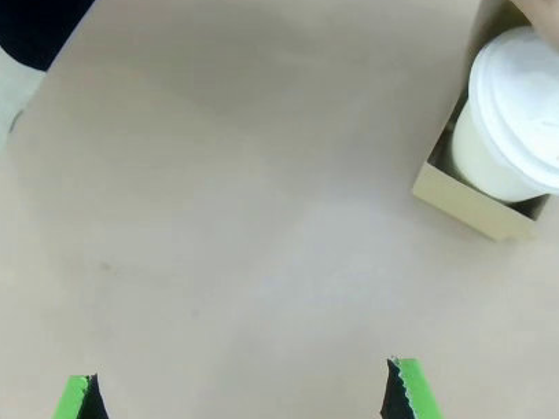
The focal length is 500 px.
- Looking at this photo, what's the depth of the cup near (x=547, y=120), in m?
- The depth is 0.218 m.
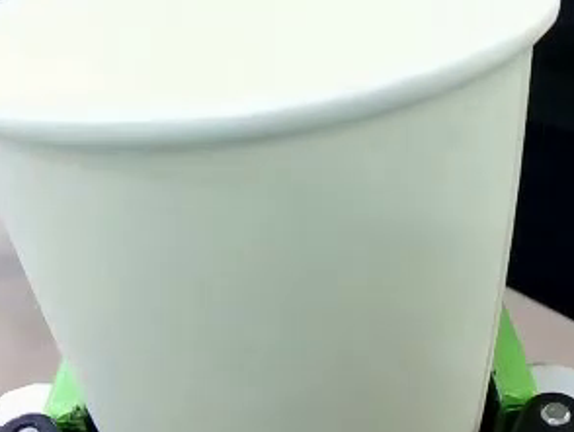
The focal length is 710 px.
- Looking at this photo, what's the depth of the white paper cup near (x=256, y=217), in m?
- The depth is 0.068 m.
